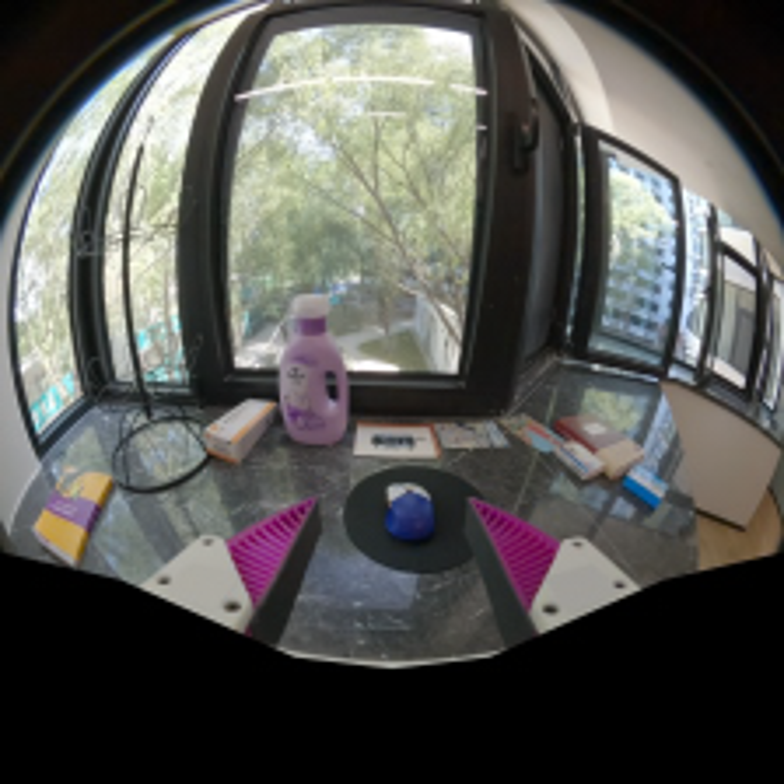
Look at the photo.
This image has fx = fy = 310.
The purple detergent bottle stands 26 cm high.
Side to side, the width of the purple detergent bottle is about 11 cm.
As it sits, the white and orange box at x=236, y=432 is 5 cm tall.
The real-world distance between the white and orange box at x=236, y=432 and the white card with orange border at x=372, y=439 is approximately 26 cm.
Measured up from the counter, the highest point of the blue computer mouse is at 5 cm.
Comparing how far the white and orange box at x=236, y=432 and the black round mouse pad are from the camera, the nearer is the black round mouse pad.
